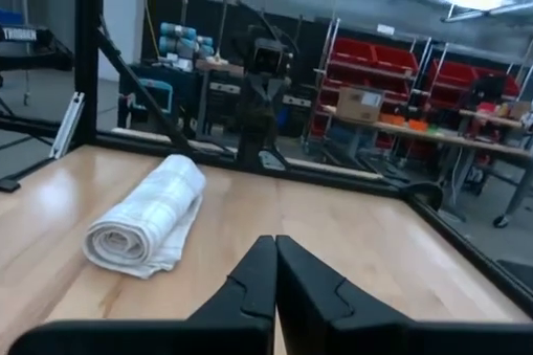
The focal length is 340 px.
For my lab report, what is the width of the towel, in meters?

0.10 m.

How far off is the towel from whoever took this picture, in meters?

0.36 m.

